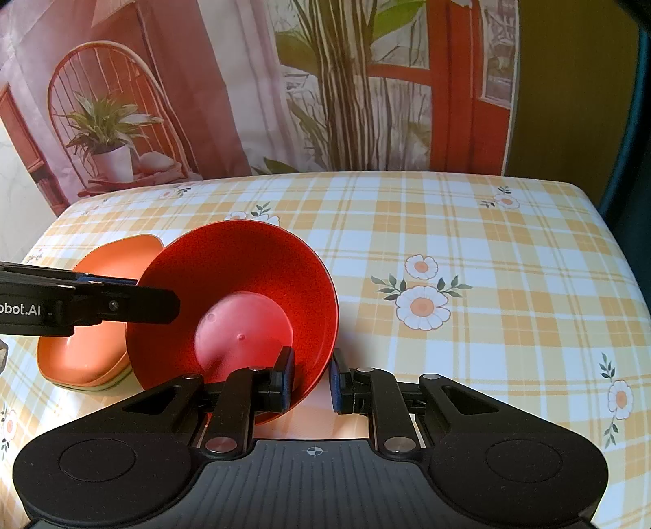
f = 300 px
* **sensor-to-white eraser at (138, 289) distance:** no white eraser in view
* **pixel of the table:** (468, 228)
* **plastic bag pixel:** not visible
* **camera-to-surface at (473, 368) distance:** 6.8 in
